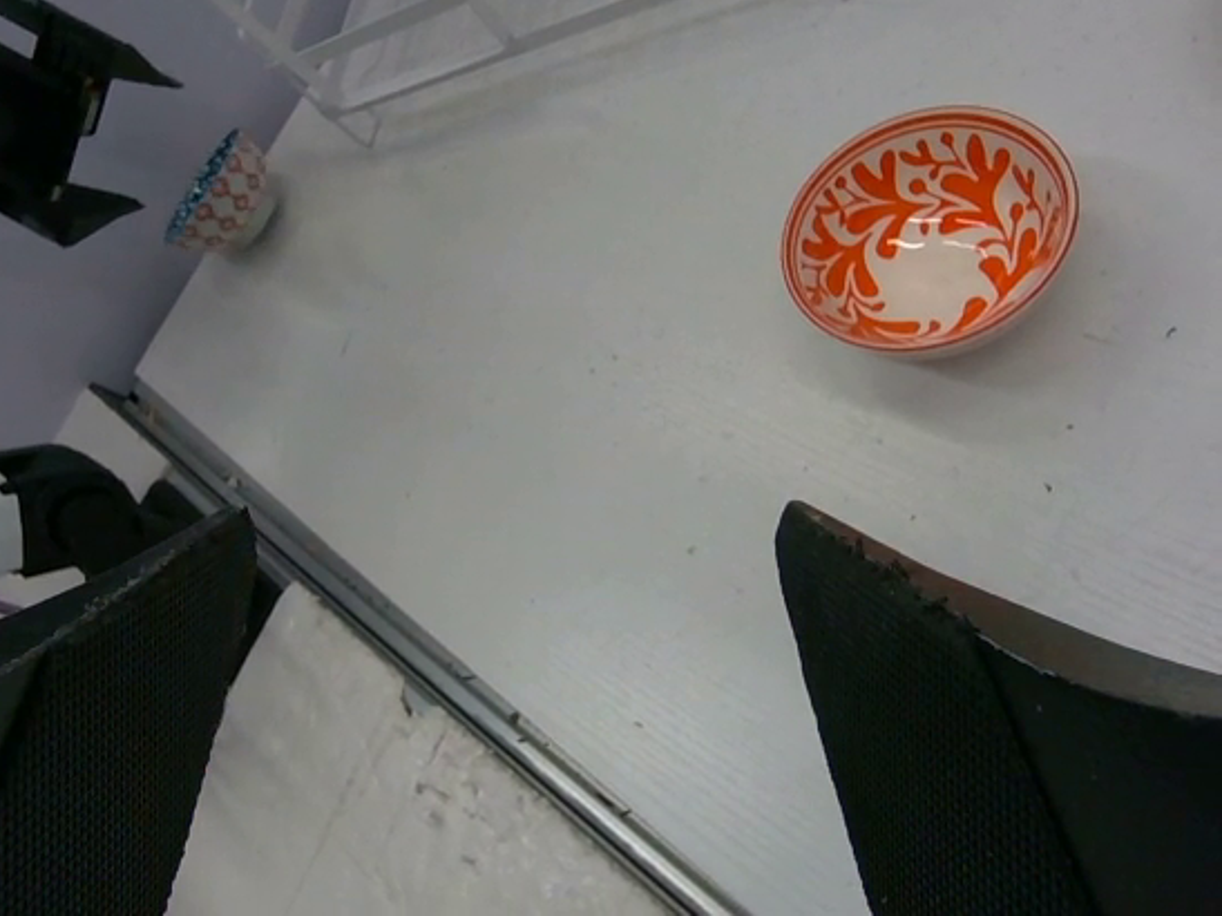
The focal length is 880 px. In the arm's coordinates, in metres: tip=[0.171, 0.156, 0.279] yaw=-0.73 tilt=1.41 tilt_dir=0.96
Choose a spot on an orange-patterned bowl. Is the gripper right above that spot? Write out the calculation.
Orange-patterned bowl: at (932, 229)
Spot straight below the gripper: (912, 703)
Error right in the image ~ 0.052 m
Error up in the image ~ 0.197 m
Image right, in the arm's axes = (cos(yaw), sin(yaw)) = (cos(-0.73), sin(-0.73)) = (0.745, -0.667)
Image up, in the arm's axes = (-sin(yaw), cos(yaw)) = (0.667, 0.745)
Move = error right * image right + error up * image up = 0.052 * (0.745, -0.667) + 0.197 * (0.667, 0.745) = (0.170, 0.112) m
Goal = tip + move = (0.171, 0.156) + (0.170, 0.112) = (0.341, 0.268) m
Distance to move = sqrt(0.170**2 + 0.112**2) = 0.204 m
Lined up (within 0.02 m)? 0.204 >= 0.02, so no
